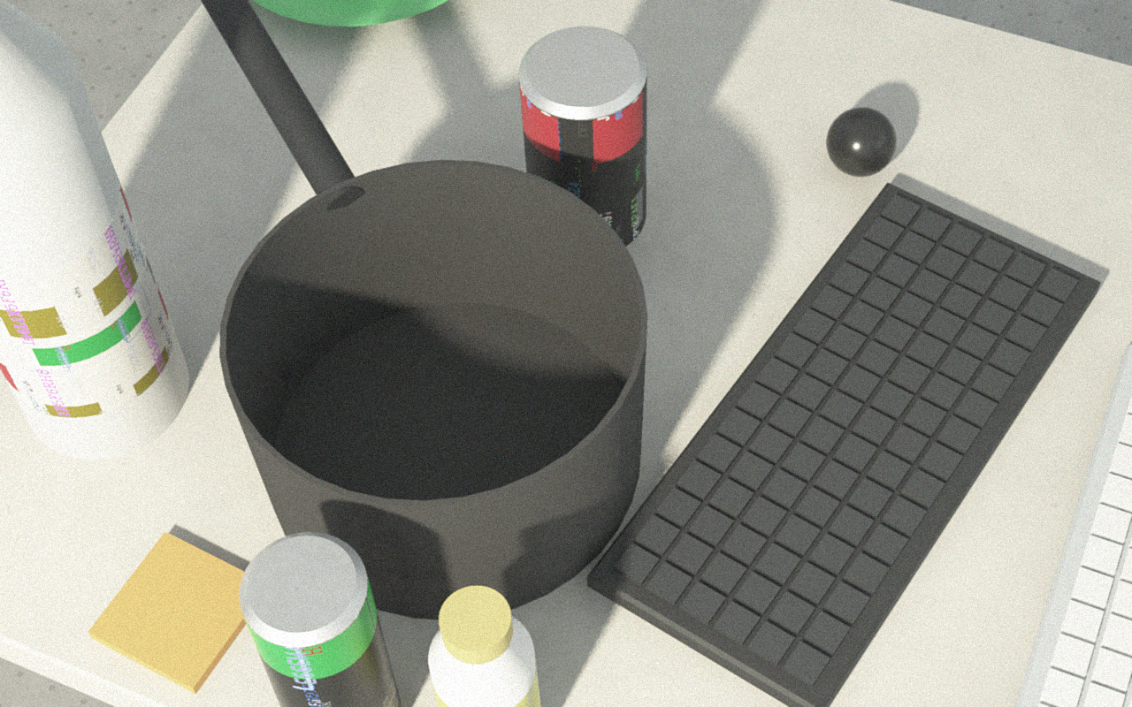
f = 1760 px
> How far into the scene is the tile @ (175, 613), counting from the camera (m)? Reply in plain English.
From the viewpoint of this photo, the tile @ (175, 613) is 0.860 metres away.
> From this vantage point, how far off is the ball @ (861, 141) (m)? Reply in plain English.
Relative to the camera, the ball @ (861, 141) sits at a depth of 0.984 metres.
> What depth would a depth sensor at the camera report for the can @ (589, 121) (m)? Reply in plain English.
The can @ (589, 121) appears at a camera distance of 0.891 metres.
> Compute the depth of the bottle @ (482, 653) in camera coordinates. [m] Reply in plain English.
The camera sees the bottle @ (482, 653) at a depth of 0.724 metres.
